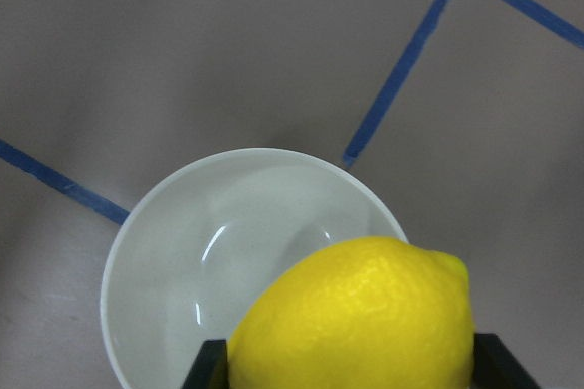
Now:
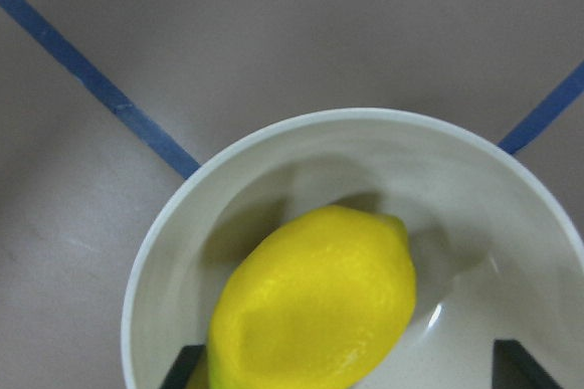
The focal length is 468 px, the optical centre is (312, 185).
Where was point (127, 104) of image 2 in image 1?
[71, 184]
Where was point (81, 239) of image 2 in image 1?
[59, 293]
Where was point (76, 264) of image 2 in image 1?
[59, 313]
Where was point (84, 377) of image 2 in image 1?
out of view
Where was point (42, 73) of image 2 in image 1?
[3, 177]
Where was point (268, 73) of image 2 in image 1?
[170, 138]
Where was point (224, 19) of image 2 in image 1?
[129, 107]
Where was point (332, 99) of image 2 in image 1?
[220, 145]
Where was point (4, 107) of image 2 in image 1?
out of view
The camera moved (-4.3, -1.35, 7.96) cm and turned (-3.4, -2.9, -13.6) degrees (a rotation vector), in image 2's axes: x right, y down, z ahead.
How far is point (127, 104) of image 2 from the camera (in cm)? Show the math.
In image 1: (71, 184)
Lens distortion: small
Corrected for the turn = (71, 184) rotated by (3.4, 2.9, 13.6) degrees = (109, 104)
Disparity in x = 109 - 127 = -18 px
Pixels from centre = 109 - 312 = -203 px
Depth = (focal length * move right - pixels from centre * move ahead) / disparity = (468 * (-4.3) - (-203) * 7.96) / (-18) = (-2012.4 - (-1615.88)) / (-18) = -396.52 / (-18) = 22.0 cm
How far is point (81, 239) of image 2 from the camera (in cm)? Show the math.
In image 1: (59, 293)
Lens distortion: small
Corrected for the turn = (59, 293) rotated by (3.4, 2.9, 13.6) degrees = (76, 205)
Disparity in y = 205 - 239 = -34 px
Pixels from centre = 205 - 185 = 20 px
Depth = (focal length * move down - pixels from centre * move ahead) / disparity = (468 * (-1.35) - 20 * 7.96) / (-34) = (-631.8 - 159.2) / (-34) = -791 / (-34) = 23.3 cm
